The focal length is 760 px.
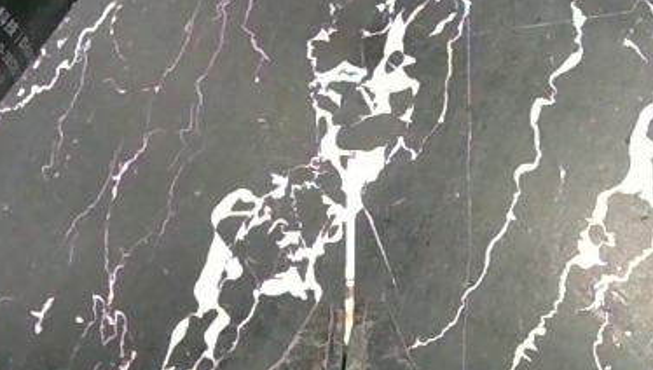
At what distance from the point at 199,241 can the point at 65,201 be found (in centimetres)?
7.2

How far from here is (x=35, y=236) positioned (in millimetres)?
338

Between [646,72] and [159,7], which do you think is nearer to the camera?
[646,72]

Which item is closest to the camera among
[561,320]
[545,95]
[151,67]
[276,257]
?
[561,320]

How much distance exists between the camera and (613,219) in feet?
0.794

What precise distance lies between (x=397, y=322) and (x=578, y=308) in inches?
2.46

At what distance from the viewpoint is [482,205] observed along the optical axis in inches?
10.28

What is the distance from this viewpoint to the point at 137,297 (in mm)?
309

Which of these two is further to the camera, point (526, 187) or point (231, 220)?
point (231, 220)

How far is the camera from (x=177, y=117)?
1.059ft

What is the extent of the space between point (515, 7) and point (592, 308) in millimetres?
112

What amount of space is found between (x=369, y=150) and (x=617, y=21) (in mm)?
99

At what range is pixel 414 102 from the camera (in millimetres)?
281

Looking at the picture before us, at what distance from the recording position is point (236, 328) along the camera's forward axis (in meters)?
0.288

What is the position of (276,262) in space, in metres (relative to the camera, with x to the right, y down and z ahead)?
(-0.018, 0.030, 0.288)

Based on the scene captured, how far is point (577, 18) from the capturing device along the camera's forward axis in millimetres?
264

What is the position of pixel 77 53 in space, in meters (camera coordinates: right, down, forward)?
(-0.111, -0.059, 0.354)

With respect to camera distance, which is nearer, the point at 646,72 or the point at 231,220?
the point at 646,72

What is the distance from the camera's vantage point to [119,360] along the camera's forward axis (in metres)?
0.305

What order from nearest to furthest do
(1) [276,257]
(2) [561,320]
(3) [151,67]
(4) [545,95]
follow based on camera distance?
(2) [561,320] → (4) [545,95] → (1) [276,257] → (3) [151,67]

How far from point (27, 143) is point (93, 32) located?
0.058 meters

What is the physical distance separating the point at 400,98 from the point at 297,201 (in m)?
0.055

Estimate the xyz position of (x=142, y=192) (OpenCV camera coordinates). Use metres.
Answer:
(-0.075, 0.004, 0.321)
